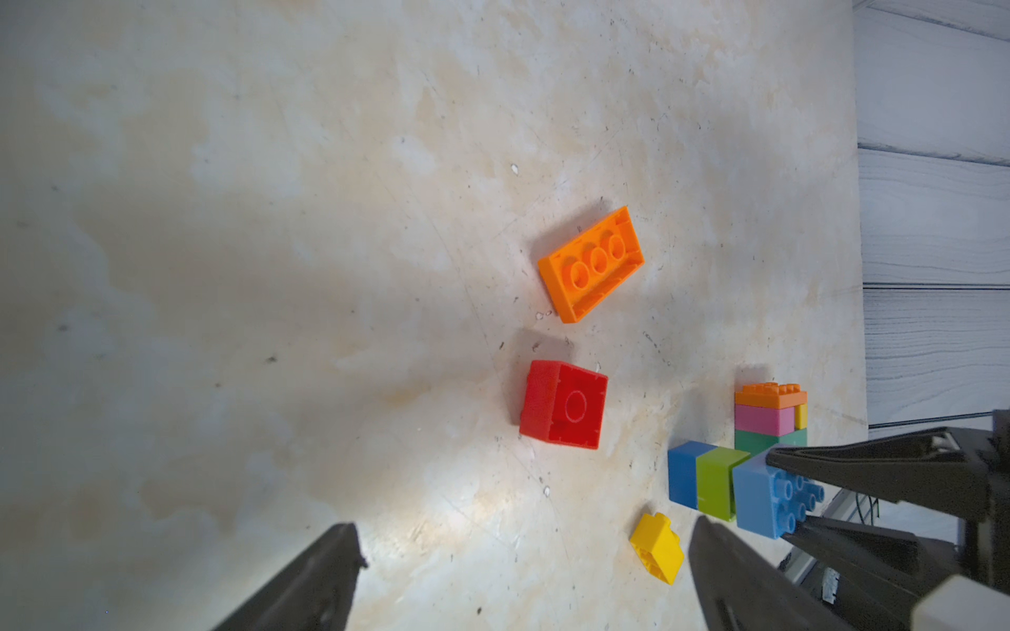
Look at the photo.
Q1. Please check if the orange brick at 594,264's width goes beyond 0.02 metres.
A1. yes

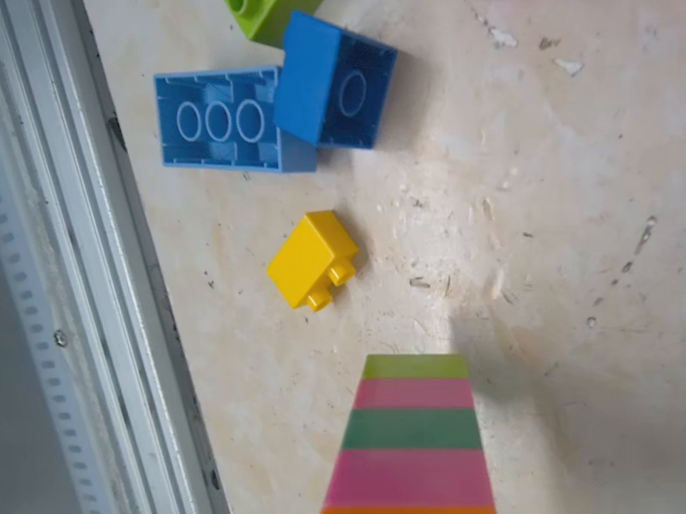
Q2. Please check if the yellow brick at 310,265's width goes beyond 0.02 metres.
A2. yes

